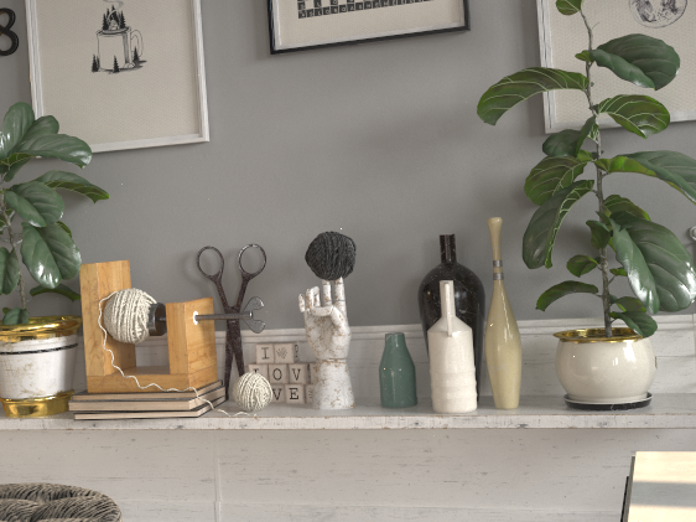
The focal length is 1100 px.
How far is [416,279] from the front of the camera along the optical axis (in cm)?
310

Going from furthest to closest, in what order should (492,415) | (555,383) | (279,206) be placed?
(279,206) → (555,383) → (492,415)

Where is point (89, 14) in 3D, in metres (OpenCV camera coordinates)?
(-0.80, -0.76, 3.32)

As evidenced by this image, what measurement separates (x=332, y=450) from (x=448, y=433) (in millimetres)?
346

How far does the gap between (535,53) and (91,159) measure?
1.27m

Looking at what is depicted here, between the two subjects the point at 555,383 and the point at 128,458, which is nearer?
the point at 555,383

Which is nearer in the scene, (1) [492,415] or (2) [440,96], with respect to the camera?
(1) [492,415]

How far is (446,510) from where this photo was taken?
10.2 ft

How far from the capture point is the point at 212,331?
126 inches

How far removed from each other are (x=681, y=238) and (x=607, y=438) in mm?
562

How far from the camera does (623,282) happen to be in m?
2.95

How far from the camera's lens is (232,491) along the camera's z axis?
10.8 ft

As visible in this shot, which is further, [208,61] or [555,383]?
[208,61]

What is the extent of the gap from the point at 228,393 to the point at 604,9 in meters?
1.51

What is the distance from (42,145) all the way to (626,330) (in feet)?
5.47

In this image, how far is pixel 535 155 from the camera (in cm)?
300

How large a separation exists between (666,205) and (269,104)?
1.14 m

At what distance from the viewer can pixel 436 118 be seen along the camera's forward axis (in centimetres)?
306

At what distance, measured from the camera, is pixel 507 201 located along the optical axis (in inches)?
119

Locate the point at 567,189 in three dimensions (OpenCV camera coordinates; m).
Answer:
(0.54, -0.18, 2.76)

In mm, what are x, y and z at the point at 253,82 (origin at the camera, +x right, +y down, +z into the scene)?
(-279, -525, 3205)

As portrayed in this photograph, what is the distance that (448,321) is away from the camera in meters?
2.77

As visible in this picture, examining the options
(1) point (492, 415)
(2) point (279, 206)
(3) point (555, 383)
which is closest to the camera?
(1) point (492, 415)
